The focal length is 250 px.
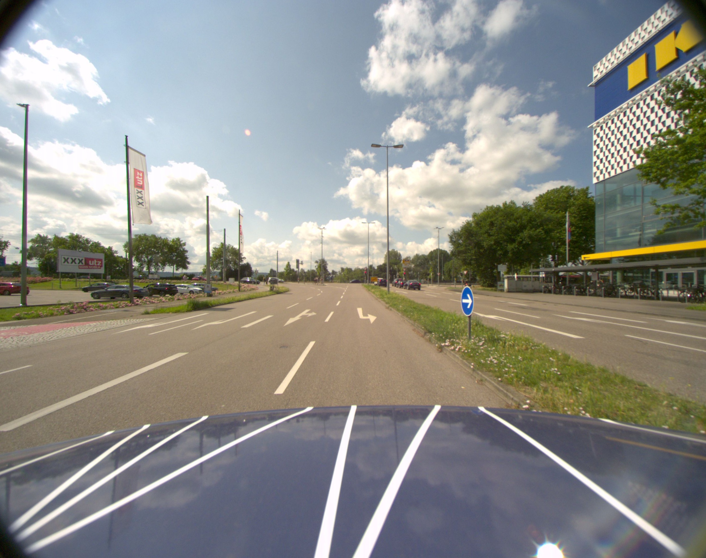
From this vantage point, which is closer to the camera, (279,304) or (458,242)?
(279,304)

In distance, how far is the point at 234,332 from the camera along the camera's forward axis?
8.65m

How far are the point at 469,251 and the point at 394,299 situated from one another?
21.2 m

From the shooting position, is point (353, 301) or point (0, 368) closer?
point (0, 368)

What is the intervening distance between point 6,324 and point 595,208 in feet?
239

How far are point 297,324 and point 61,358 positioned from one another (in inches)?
246

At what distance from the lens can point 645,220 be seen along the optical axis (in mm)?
29532

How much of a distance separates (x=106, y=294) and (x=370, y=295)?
2608 cm

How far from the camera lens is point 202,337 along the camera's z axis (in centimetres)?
791

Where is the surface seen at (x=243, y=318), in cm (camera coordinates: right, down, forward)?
(-536, 177, 1202)

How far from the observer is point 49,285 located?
158ft

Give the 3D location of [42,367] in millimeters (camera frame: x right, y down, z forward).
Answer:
(-7014, 1920, 5575)

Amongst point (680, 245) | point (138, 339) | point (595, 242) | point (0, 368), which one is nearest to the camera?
point (0, 368)

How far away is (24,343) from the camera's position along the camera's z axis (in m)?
7.94

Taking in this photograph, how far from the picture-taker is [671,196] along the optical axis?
12567 mm

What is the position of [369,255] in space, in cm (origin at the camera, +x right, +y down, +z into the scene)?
(292, -509, 4747)

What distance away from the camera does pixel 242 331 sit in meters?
8.75

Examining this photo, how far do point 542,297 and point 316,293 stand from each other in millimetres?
23787

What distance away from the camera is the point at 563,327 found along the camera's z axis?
8.44m

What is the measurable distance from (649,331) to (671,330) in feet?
3.81

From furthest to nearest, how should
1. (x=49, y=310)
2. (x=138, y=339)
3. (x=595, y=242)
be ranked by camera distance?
1. (x=595, y=242)
2. (x=49, y=310)
3. (x=138, y=339)

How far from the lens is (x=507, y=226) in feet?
93.2
